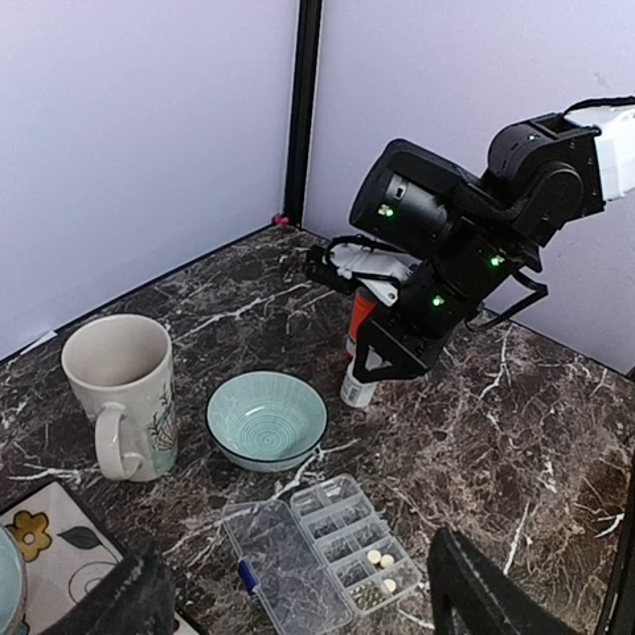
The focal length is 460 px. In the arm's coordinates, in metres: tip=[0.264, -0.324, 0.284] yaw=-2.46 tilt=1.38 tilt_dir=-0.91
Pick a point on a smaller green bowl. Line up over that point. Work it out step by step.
Smaller green bowl: pixel (266, 417)
Where the gripper would land: below the picture
Error right in the picture ≈ -0.010 m
Error up in the picture ≈ 0.271 m
Picture right, in the arm's axes = (cos(yaw), sin(yaw)) = (cos(-2.46), sin(-2.46)) = (-0.777, -0.630)
Picture up, in the arm's axes = (-sin(yaw), cos(yaw)) = (0.630, -0.777)
Move = error right * picture right + error up * picture up = -0.010 * (-0.777, -0.630) + 0.271 * (0.630, -0.777) = (0.179, -0.204) m
New position = tip + move = (0.264, -0.324) + (0.179, -0.204) = (0.443, -0.528) m
Length of the move = sqrt(0.179^2 + (-0.204)^2) = 0.271 m
Lined up before the move (within 0.02 m)? 0.271 >= 0.02, so no
